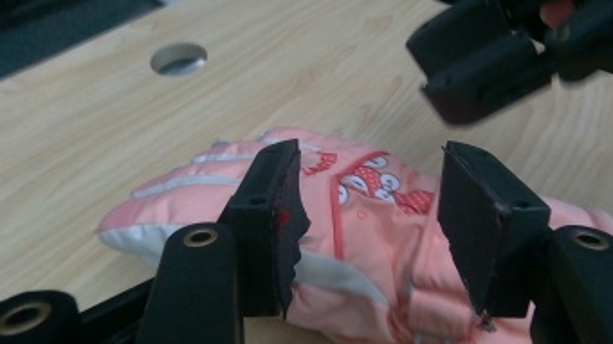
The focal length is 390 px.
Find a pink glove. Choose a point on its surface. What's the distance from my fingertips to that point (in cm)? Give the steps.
Where the fingertips would meet: at (368, 186), depth ≈ 11.4 cm
Pink glove: at (379, 292), depth ≈ 14.4 cm
Ahead = object depth - fingertip depth = 14.4 - 11.4 = 3.0 cm
Right of the fingertips ≈ 0.7 cm
Down from the fingertips ≈ 4.1 cm
Distance = sqrt(ahead^2 + right^2 + down^2) = sqrt(3.0^2 + 0.7^2 + 4.1^2) = 5.1 cm
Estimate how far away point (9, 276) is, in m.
0.221
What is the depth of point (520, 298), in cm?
7.6
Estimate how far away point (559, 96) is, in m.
0.337
